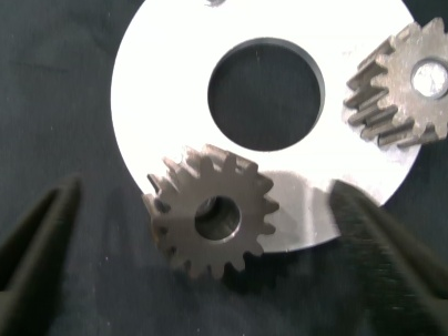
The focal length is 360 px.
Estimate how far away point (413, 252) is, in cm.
9.1
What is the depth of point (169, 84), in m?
0.161
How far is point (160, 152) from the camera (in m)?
0.162
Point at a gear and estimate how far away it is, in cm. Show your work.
Position in the image: (417, 83)
Opposite edges: (408, 25), (433, 141)
Span in the image = √((433 - 408)² + (141 - 25)²) = 119 px
True span ≈ 4.3 cm
Distance = focal length · true span / span in the image = 360 · 4.3 / 119 = 13.0 cm
